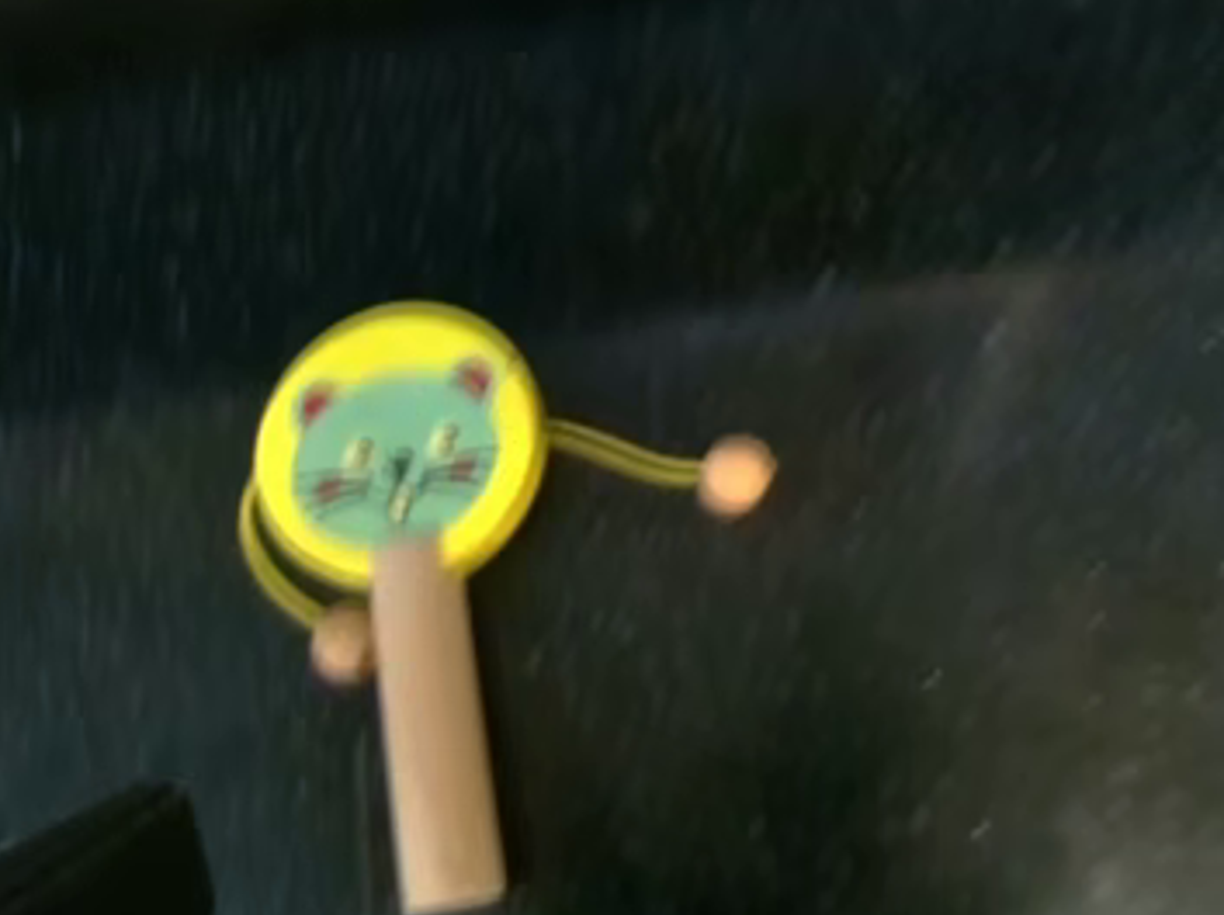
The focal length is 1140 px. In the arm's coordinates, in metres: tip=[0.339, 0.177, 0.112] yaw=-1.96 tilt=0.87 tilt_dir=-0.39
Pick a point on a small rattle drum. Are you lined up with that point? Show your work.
Small rattle drum: at (410, 525)
Where the gripper would land if lowered vertically: (795, 793)
Gap right in the picture ≈ -0.067 m
Gap up in the picture ≈ 0.044 m
Picture right, in the arm's axes = (cos(yaw), sin(yaw)) = (cos(-1.96), sin(-1.96)) = (-0.379, -0.925)
Picture up, in the arm's axes = (-sin(yaw), cos(yaw)) = (0.925, -0.379)
Move = gap right × picture right + gap up × picture up = -0.067 × (-0.379, -0.925) + 0.044 × (0.925, -0.379) = (0.066, 0.045) m
Goal = tip + move = (0.339, 0.177) + (0.066, 0.045) = (0.405, 0.222) m
Length of the move = √(0.066² + 0.045²) = 0.080 m
Lined up (within 0.02 m)? 0.080 ≥ 0.02, so no
